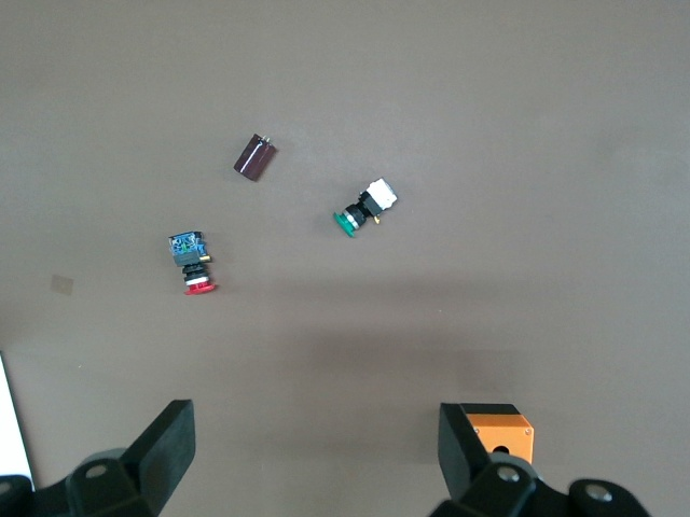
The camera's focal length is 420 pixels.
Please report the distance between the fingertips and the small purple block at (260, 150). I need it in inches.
16.2
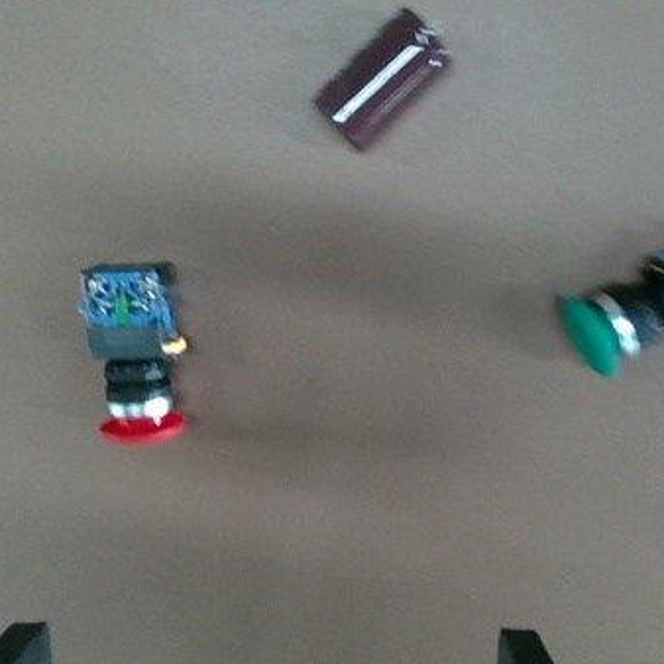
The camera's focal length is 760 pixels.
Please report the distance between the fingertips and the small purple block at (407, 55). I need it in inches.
9.0
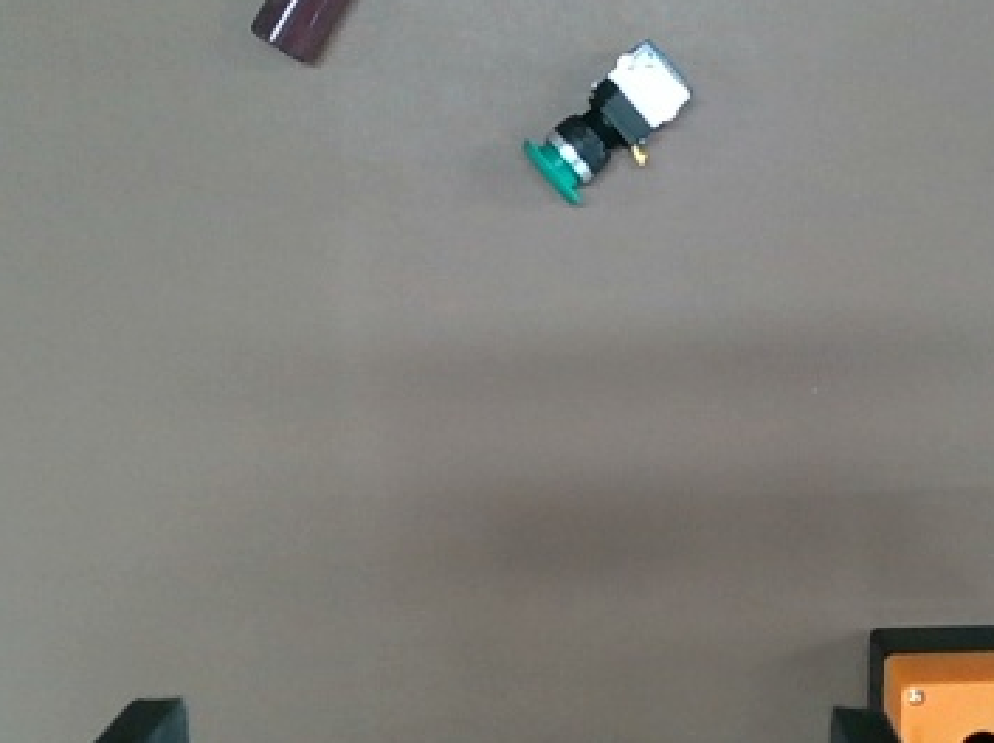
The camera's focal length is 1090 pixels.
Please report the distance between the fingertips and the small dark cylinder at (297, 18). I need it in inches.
16.4
